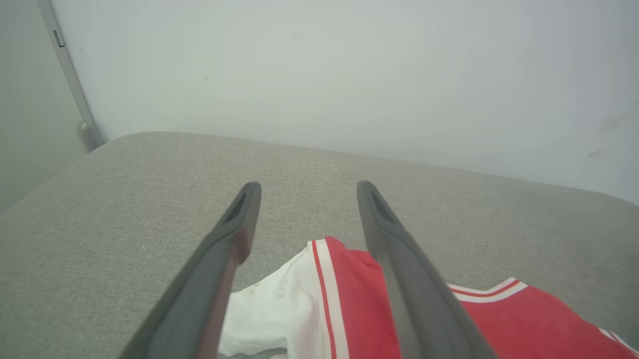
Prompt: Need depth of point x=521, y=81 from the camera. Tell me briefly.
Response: Roughly 21.6 in from the viewpoint.

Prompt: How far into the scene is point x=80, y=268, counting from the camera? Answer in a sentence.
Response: That's 8.3 in.

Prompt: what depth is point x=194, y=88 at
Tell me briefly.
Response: 23.6 in, roughly.

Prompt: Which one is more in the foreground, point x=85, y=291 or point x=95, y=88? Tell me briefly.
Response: Should be point x=85, y=291.

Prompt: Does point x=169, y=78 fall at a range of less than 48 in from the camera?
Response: Yes

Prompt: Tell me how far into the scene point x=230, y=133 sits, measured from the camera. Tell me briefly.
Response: Approximately 26.2 in.

